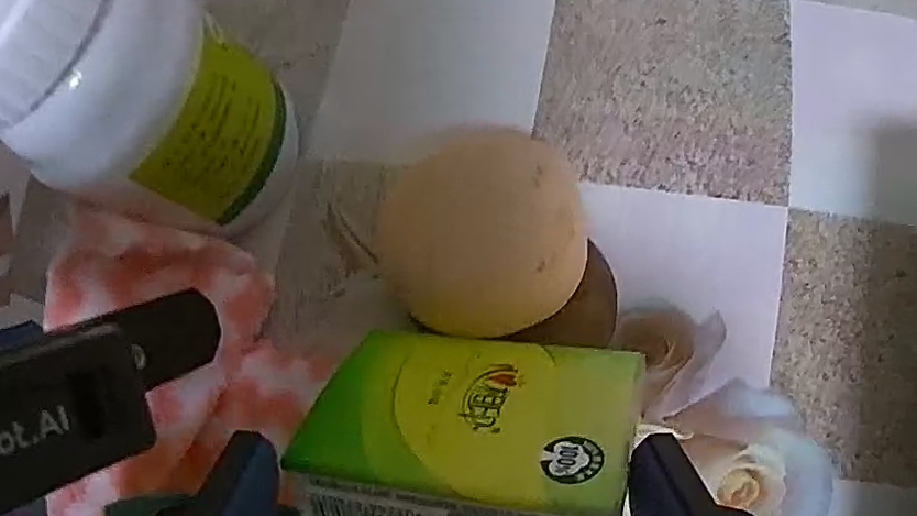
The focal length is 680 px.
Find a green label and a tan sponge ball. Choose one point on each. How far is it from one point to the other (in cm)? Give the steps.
Green label: pixel (211, 131), depth ≈ 15.0 cm
Tan sponge ball: pixel (485, 232), depth ≈ 14.8 cm
Offset across the image ≈ 6.8 cm
Depth offset = 15.0 - 14.8 = 0.2 cm
Total distance = √(offset across the image² + depth offset²) = √(6.8² + 0.2²) = 6.8 cm
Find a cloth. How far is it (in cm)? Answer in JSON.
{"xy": [241, 373], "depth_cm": 16.7}
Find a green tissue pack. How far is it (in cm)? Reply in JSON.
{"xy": [479, 436], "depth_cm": 11.6}
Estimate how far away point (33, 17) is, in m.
0.102
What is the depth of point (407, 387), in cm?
13.0
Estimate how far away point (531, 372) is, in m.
0.128
